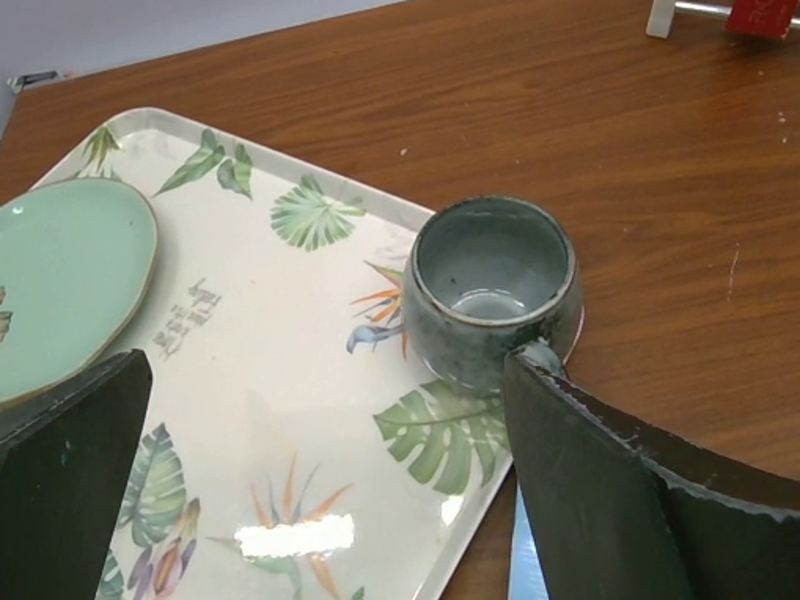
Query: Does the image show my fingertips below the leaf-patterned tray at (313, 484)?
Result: No
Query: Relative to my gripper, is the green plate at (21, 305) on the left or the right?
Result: Left
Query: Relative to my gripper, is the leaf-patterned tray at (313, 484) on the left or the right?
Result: Left
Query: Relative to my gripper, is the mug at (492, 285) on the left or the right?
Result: Right
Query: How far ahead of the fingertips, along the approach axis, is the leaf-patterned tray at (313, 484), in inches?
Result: 2.3 in
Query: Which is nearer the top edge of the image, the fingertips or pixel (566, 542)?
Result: The fingertips
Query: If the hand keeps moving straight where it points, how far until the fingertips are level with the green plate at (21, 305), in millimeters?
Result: 204 mm
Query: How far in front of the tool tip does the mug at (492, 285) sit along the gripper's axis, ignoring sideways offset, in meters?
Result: 0.163 m
